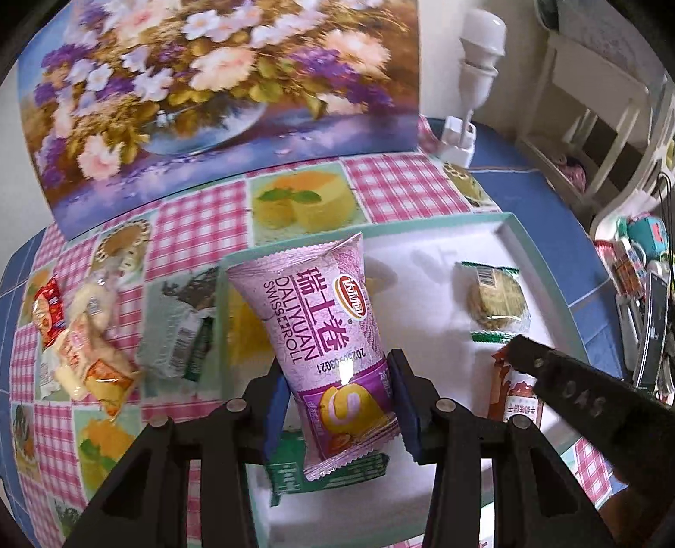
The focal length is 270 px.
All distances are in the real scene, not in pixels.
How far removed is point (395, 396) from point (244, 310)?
0.119m

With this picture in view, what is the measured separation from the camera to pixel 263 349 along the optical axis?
6.76 inches

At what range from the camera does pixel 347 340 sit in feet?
0.316

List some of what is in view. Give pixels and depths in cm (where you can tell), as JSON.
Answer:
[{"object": "white lamp", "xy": [473, 69]}, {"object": "green-and-white packet", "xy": [179, 337], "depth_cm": 17.1}, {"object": "white tray", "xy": [522, 252], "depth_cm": 23.1}, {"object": "purple Swiss roll packet", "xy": [322, 328], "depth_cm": 9.5}, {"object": "green packet", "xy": [296, 475], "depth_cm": 12.2}, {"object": "flower painting", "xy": [210, 78], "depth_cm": 21.8}]

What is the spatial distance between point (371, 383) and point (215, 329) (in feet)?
0.407

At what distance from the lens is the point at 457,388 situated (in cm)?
17.4

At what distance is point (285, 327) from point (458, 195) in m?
0.284

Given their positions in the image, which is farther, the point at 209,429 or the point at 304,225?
the point at 304,225

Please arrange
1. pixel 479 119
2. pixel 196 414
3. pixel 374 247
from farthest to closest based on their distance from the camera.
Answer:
pixel 479 119 → pixel 374 247 → pixel 196 414

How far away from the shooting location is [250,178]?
307 mm

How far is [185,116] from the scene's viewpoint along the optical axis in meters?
0.239

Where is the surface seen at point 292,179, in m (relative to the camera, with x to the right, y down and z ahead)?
(-0.054, -0.116, 0.304)

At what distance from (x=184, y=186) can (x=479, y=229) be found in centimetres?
36.6

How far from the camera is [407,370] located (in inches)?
3.78

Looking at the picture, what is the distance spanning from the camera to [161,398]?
0.168 m

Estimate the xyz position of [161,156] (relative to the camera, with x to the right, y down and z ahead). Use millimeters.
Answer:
(-225, -155, 261)

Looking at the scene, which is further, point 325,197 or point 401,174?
point 401,174

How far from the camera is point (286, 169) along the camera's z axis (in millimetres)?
315
